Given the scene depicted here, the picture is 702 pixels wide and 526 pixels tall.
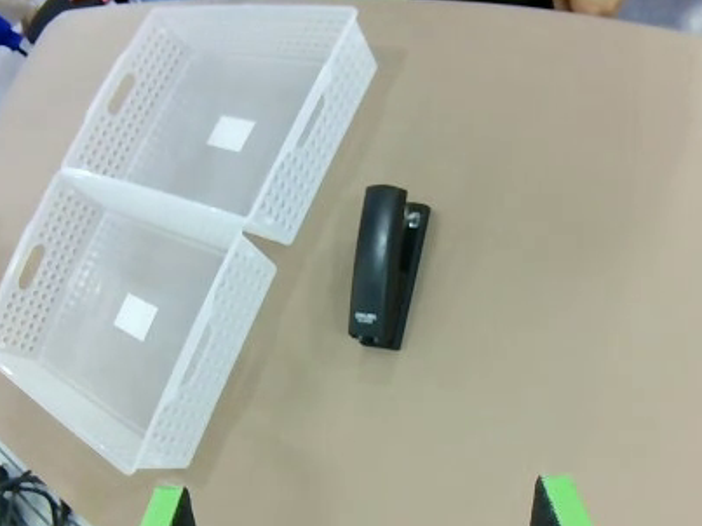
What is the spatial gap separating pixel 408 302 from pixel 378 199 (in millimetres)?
82

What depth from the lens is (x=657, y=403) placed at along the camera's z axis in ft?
1.232

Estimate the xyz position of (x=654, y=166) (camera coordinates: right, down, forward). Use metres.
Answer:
(0.225, -0.075, 0.434)

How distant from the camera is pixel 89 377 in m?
0.606

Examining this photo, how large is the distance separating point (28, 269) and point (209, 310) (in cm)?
29.8

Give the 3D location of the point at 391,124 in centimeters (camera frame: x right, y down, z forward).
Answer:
(3.5, -12.2, 55.1)

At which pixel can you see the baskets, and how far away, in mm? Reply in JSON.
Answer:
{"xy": [77, 359], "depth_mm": 622}

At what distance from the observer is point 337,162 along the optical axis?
22.14 inches

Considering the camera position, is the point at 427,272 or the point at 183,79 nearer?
the point at 427,272

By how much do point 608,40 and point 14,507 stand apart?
92.7cm

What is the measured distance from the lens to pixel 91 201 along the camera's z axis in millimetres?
664

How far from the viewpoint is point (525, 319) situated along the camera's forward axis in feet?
1.433

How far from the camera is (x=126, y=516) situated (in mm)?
526

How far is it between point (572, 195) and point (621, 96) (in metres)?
0.098

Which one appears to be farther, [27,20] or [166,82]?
[27,20]

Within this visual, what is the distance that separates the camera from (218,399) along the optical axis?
52.6cm

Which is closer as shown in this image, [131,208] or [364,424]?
[364,424]

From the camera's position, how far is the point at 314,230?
1.790 feet

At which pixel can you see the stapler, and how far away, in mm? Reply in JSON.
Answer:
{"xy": [384, 263], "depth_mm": 449}
